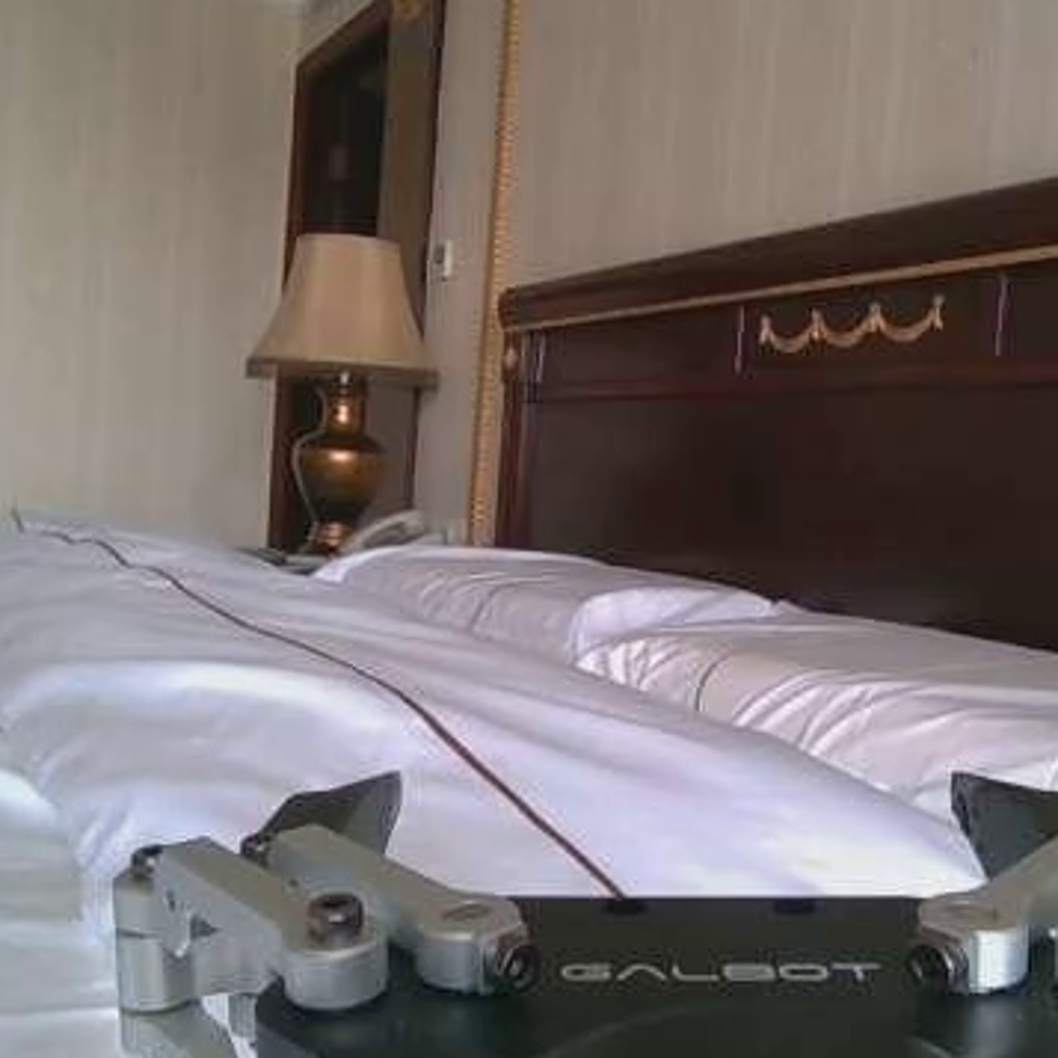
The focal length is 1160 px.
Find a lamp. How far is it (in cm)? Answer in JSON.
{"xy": [345, 327], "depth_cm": 248.8}
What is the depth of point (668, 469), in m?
1.88
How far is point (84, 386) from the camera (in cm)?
347.4
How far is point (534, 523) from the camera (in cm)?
224.6
